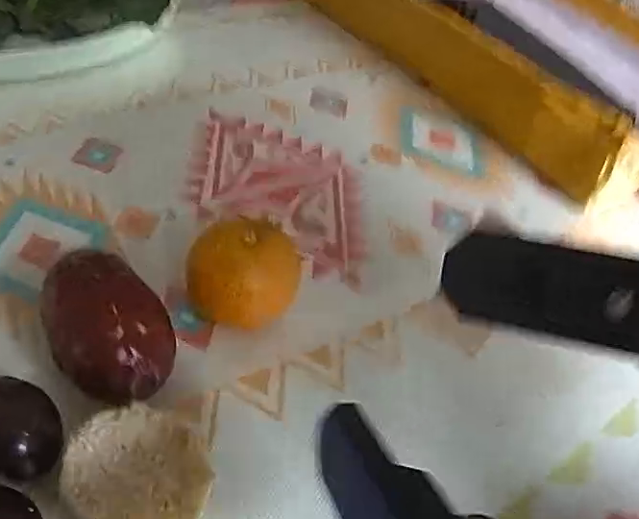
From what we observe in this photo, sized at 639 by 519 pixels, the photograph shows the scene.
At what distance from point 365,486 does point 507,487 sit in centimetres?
8.3

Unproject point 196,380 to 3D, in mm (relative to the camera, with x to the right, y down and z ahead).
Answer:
(-34, 34, 161)

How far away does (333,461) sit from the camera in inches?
4.21

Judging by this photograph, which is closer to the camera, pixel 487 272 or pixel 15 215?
pixel 487 272

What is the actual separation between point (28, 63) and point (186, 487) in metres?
0.215

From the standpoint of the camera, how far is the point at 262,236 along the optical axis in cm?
16.4

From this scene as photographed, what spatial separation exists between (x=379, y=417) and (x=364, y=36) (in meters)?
0.242

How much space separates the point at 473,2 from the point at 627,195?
0.196 m

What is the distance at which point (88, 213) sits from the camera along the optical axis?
197mm

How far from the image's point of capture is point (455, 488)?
0.154 m

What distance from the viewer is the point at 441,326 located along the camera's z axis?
7.62 inches

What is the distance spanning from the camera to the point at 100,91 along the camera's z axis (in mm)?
254

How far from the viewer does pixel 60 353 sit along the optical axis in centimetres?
13.7

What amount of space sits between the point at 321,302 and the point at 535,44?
273 millimetres

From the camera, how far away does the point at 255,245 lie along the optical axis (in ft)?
0.532

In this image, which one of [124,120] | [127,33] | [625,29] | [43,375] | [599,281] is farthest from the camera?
[625,29]

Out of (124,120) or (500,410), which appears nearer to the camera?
(500,410)

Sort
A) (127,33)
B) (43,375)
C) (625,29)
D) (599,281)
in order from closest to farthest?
(599,281), (43,375), (127,33), (625,29)

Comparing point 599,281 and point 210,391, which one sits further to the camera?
point 210,391

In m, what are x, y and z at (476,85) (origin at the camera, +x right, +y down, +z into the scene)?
(0.081, -0.083, 0.277)

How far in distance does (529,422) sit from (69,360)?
0.137 meters

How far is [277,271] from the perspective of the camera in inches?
6.41

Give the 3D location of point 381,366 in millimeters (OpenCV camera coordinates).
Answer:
(20, 32, 177)
